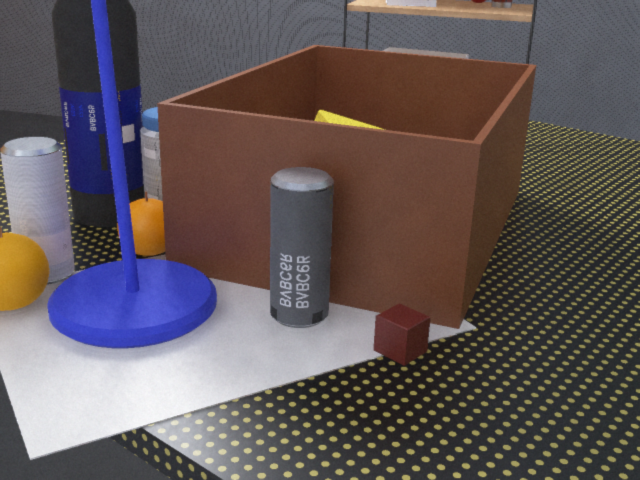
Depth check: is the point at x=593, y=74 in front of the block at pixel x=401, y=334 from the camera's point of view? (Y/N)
N.
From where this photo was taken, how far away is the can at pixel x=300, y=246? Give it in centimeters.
Approximately 63.2 cm.
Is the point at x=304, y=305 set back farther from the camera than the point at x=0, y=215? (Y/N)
N.
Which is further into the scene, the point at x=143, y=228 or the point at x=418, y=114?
The point at x=418, y=114.
